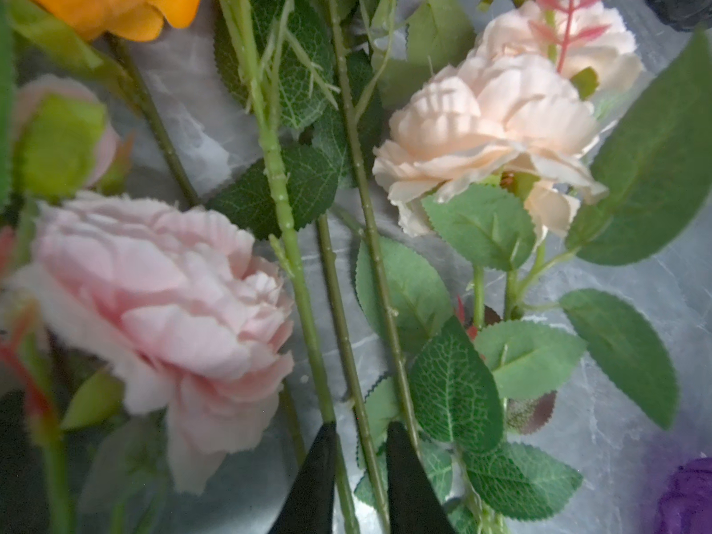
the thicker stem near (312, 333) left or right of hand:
left
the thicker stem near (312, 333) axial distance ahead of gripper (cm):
2.6
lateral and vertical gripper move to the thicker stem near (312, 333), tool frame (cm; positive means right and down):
(-1.7, -2.1)
